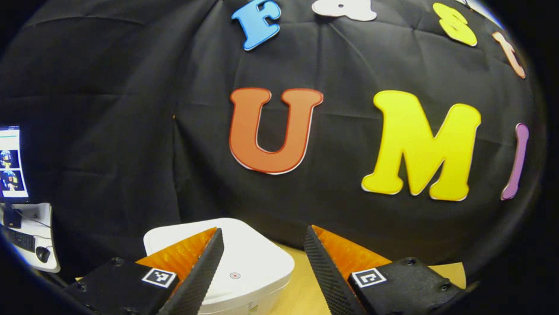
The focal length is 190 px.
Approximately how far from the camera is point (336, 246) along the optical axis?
11.0 centimetres

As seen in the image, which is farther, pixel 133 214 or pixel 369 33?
pixel 133 214

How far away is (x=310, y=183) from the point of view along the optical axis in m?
0.51

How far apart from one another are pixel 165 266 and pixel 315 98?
516 mm

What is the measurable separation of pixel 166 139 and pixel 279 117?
0.46 meters

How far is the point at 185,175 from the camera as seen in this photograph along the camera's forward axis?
0.68m

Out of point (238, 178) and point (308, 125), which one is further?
point (238, 178)

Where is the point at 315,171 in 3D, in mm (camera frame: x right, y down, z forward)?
(99, 43, 504)

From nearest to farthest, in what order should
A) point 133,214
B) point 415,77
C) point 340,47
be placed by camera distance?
point 415,77
point 340,47
point 133,214

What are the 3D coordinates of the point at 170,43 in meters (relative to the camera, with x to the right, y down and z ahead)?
(-0.442, -0.534, 0.549)

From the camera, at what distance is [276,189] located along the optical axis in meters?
0.56

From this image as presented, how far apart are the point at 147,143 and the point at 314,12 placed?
826 mm

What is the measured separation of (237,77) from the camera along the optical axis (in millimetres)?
600

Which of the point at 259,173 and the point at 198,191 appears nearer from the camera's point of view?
the point at 259,173

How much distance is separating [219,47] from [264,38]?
198mm

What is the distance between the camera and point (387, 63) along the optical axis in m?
0.40

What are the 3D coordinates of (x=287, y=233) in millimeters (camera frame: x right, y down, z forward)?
(28, 274, 562)

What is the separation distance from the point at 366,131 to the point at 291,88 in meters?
0.25

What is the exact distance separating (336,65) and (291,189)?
42.8 cm

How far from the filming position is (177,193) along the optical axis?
71.2 cm

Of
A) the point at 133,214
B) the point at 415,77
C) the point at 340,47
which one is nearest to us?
the point at 415,77

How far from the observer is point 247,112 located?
0.58 metres

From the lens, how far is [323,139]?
1.612ft
